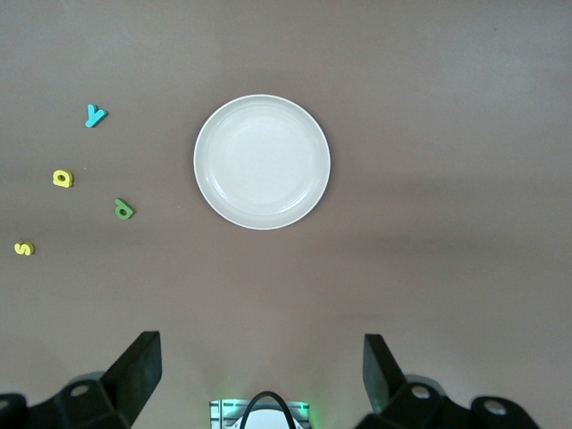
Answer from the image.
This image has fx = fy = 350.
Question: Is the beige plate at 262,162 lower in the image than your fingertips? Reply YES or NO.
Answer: NO

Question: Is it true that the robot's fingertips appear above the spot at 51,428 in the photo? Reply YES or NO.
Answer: YES

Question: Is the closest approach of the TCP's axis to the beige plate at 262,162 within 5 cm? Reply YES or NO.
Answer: NO

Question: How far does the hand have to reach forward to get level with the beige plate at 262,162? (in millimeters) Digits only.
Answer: 373

